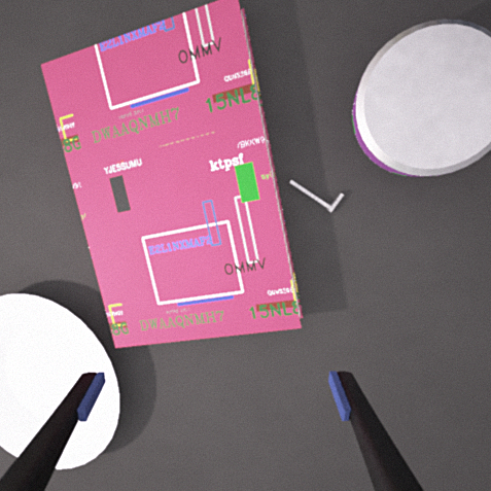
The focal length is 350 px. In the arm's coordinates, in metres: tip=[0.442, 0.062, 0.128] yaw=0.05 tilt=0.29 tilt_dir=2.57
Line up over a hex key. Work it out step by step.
Hex key: pixel (317, 198)
Spot straight below the gripper: (273, 274)
Offset right in the picture ≈ 0.028 m
Offset up in the picture ≈ 0.054 m
Picture right, in the arm's axes = (cos(yaw), sin(yaw)) = (cos(0.05), sin(0.05)) = (0.999, 0.050)
Picture up, in the arm's axes = (-sin(yaw), cos(yaw)) = (-0.050, 0.999)
Move = offset right × picture right + offset up × picture up = 0.028 × (0.999, 0.050) + 0.054 × (-0.050, 0.999) = (0.025, 0.055) m
Goal = tip + move = (0.442, 0.062) + (0.025, 0.055) = (0.467, 0.117) m
Distance to move = √(0.025² + 0.055²) = 0.060 m
Lined up to begin with (within 0.02 m)? 0.060 ≥ 0.02, so no
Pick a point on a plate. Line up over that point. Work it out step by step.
Plate: pixel (33, 374)
Spot straight below the gripper: (273, 274)
Offset right in the picture ≈ -0.232 m
Offset up in the picture ≈ -0.121 m
Picture right, in the arm's axes = (cos(yaw), sin(yaw)) = (cos(0.05), sin(0.05)) = (0.999, 0.050)
Picture up, in the arm's axes = (-sin(yaw), cos(yaw)) = (-0.050, 0.999)
Move = offset right × picture right + offset up × picture up = -0.232 × (0.999, 0.050) + (-0.121) × (-0.050, 0.999) = (-0.226, -0.132) m
Goal = tip + move = (0.442, 0.062) + (-0.226, -0.132) = (0.216, -0.070) m
Distance to move = √((-0.226)² + (-0.132)²) = 0.262 m
Lined up to begin with (within 0.02 m)? 0.262 ≥ 0.02, so no
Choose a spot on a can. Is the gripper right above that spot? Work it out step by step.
Can: pixel (435, 98)
Spot straight below the gripper: (273, 274)
Offset right in the picture ≈ 0.091 m
Offset up in the picture ≈ 0.112 m
Picture right, in the arm's axes = (cos(yaw), sin(yaw)) = (cos(0.05), sin(0.05)) = (0.999, 0.050)
Picture up, in the arm's axes = (-sin(yaw), cos(yaw)) = (-0.050, 0.999)
Move = offset right × picture right + offset up × picture up = 0.091 × (0.999, 0.050) + 0.112 × (-0.050, 0.999) = (0.085, 0.116) m
Goal = tip + move = (0.442, 0.062) + (0.085, 0.116) = (0.527, 0.178) m
Distance to move = √(0.085² + 0.116²) = 0.144 m
Lined up (within 0.02 m)? 0.144 ≥ 0.02, so no
